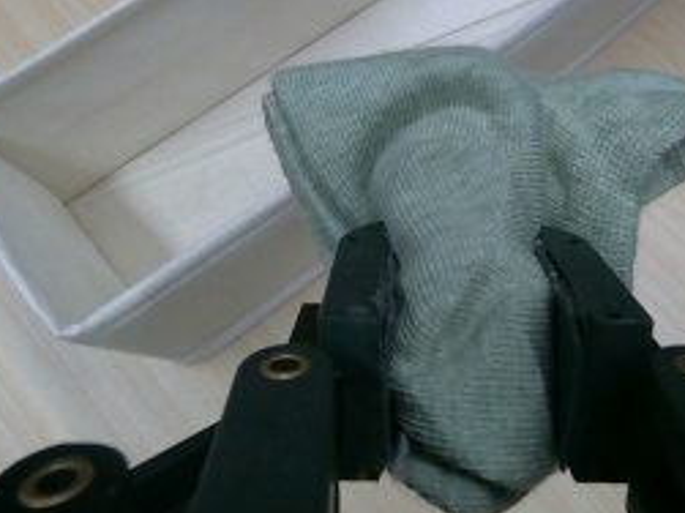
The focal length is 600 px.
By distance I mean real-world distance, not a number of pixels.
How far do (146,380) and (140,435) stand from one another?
0.025 metres

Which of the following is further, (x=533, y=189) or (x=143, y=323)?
(x=143, y=323)

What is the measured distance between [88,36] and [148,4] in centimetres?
2.6

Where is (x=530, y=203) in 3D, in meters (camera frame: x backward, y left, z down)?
(-0.095, -0.031, -0.009)

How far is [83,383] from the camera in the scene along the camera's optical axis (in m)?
0.300

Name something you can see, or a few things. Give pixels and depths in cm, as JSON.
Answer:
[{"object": "grey-green knitted sock", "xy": [487, 184], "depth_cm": 9.2}, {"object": "box", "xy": [159, 61], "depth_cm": 26.9}]

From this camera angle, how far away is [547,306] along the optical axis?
0.082m

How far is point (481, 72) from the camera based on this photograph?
0.340ft

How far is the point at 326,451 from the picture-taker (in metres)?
0.058

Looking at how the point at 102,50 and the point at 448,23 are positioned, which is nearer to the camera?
the point at 102,50

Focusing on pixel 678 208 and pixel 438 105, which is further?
pixel 678 208

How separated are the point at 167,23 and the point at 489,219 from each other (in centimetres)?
21.0

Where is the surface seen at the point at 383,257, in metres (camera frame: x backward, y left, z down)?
(-0.089, -0.006, 0.000)

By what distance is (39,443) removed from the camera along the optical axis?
295 mm

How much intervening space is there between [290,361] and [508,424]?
3.1 cm

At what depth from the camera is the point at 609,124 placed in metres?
0.104

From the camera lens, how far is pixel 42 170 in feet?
0.913

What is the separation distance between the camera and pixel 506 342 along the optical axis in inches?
3.20
